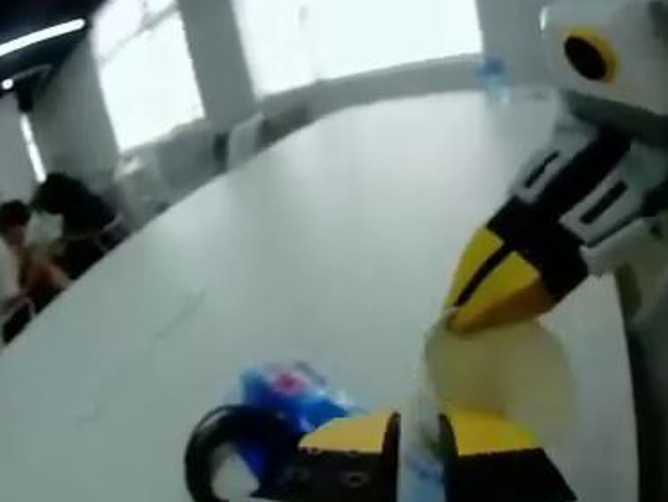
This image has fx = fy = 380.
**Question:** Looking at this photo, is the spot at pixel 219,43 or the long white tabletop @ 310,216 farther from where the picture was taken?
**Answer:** The spot at pixel 219,43.

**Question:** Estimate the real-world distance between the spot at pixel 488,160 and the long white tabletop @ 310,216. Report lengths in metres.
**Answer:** About 0.39 metres.

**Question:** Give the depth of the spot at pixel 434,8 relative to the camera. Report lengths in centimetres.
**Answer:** About 196 centimetres.

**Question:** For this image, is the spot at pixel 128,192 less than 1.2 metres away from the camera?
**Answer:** No.

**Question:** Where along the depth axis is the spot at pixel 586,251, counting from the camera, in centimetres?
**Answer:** About 13 centimetres.

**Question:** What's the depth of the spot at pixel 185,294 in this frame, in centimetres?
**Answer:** About 61 centimetres.

